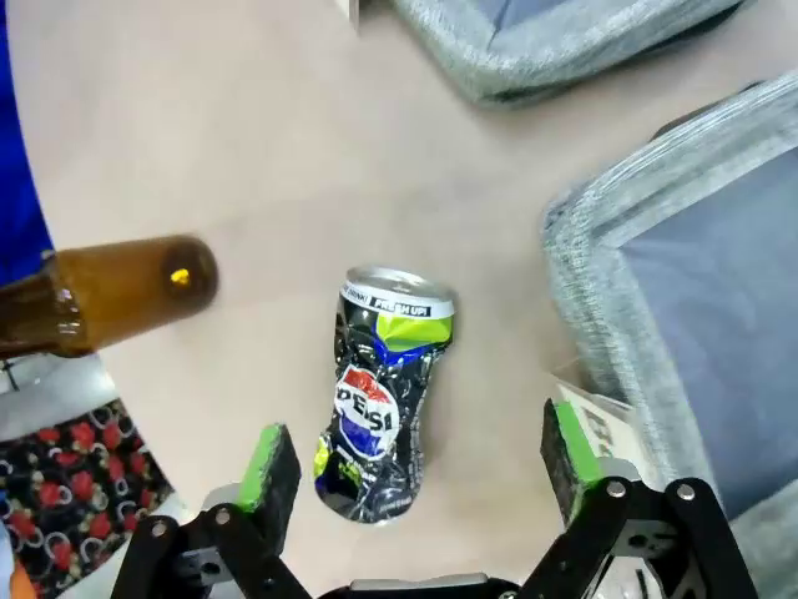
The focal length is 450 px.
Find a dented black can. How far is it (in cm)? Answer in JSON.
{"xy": [380, 398], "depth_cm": 21.3}
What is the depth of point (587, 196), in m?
0.15
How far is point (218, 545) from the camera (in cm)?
8.3
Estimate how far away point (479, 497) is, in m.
0.26
